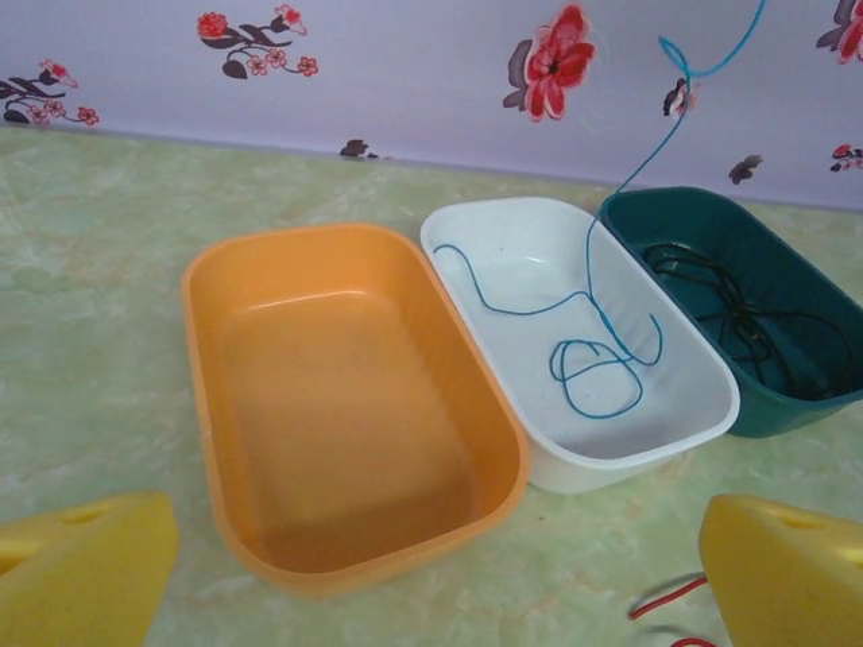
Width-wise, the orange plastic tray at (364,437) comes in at 16.2cm.
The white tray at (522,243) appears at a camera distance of 47.9cm.
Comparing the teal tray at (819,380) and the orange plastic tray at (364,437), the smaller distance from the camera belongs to the orange plastic tray.
